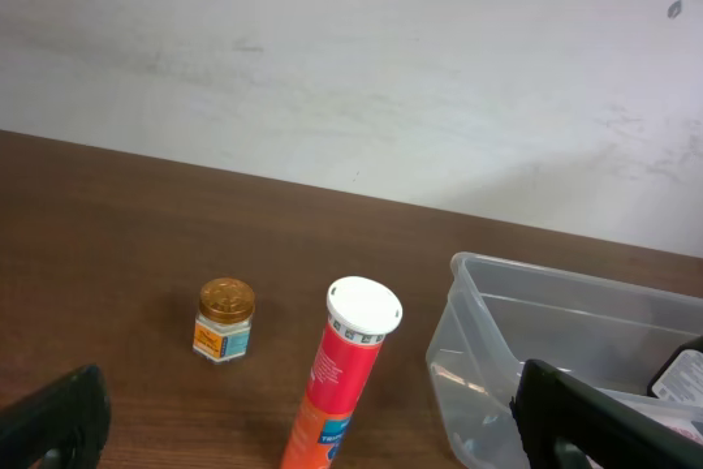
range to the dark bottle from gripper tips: 15.9 in
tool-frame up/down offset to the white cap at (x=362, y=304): 1.4 in down
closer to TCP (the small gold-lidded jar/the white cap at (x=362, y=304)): the white cap
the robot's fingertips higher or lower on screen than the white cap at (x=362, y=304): lower
